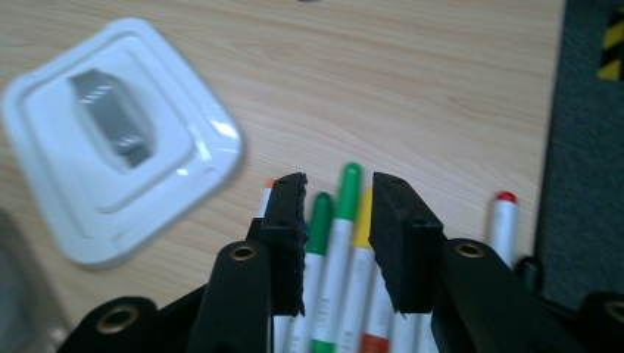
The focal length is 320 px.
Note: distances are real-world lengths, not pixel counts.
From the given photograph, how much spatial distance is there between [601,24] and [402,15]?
3.975 ft

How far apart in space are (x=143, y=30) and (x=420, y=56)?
0.284m

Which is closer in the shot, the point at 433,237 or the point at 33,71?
the point at 433,237

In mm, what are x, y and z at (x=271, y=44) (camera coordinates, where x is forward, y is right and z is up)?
(322, -40, 133)

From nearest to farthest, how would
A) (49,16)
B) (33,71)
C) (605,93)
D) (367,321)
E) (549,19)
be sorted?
1. (367,321)
2. (549,19)
3. (33,71)
4. (49,16)
5. (605,93)

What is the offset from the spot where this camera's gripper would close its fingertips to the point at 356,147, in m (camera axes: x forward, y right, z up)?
(0.155, 0.029, 0.030)

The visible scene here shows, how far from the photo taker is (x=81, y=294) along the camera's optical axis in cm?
24.1

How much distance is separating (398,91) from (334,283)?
0.174 m

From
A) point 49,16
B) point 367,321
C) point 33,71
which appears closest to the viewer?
point 367,321

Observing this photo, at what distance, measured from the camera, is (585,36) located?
106.2 centimetres

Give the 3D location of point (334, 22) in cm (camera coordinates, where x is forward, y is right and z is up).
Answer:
(32.6, 2.4, 15.7)

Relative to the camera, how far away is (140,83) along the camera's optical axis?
0.308m

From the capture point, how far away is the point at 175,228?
255 mm

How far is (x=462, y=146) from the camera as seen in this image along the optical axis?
10.16 inches

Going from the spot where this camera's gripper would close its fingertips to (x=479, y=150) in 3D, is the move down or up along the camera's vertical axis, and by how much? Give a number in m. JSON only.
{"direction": "up", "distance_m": 0.027}

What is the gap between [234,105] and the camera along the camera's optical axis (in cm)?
29.7

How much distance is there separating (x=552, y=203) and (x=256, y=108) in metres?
0.917

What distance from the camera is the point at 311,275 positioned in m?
0.218

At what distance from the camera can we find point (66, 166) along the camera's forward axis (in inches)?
10.93

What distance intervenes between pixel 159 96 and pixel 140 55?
0.212 feet

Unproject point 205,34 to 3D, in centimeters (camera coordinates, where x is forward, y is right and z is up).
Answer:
(33.8, -11.3, 15.1)

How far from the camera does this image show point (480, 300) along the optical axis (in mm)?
55

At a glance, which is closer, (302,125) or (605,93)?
(302,125)

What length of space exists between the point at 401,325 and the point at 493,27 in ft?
0.929

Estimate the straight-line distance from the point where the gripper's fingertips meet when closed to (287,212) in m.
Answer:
0.034

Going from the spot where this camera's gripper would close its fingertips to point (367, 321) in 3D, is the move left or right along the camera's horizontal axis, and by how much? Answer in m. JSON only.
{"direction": "right", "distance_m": 0.027}

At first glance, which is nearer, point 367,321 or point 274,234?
point 274,234
